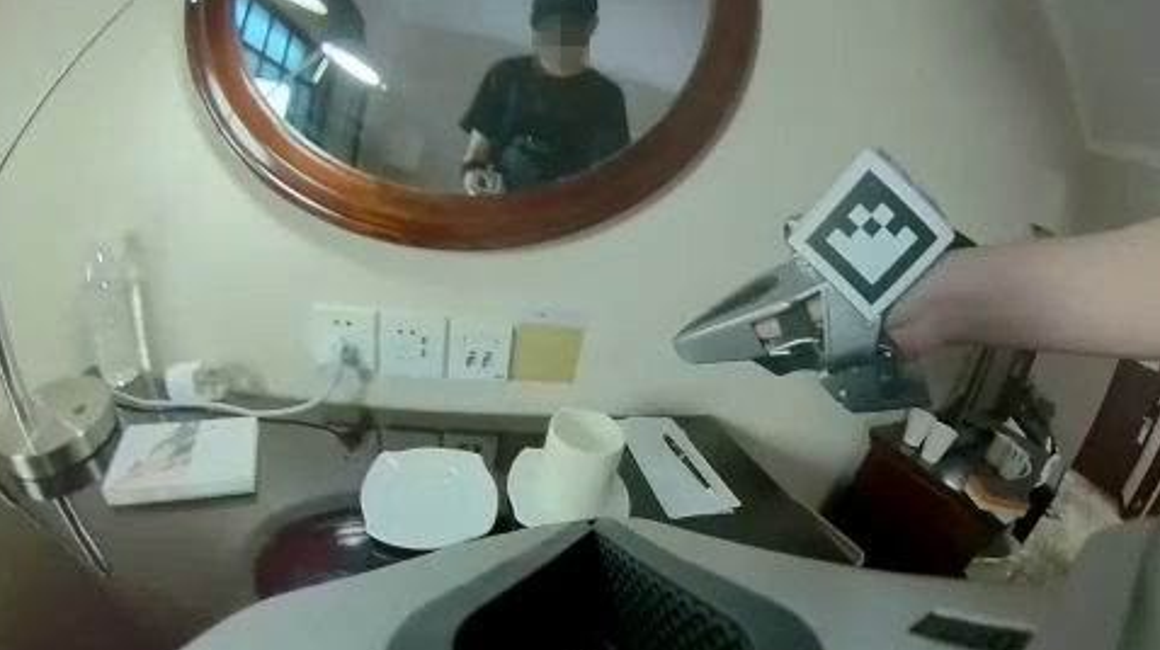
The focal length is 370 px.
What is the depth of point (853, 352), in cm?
18.5
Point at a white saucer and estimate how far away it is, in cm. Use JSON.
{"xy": [527, 471], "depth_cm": 42.9}
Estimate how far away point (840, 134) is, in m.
0.567
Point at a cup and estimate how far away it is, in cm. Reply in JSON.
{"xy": [581, 462], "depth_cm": 35.3}
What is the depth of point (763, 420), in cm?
76.5
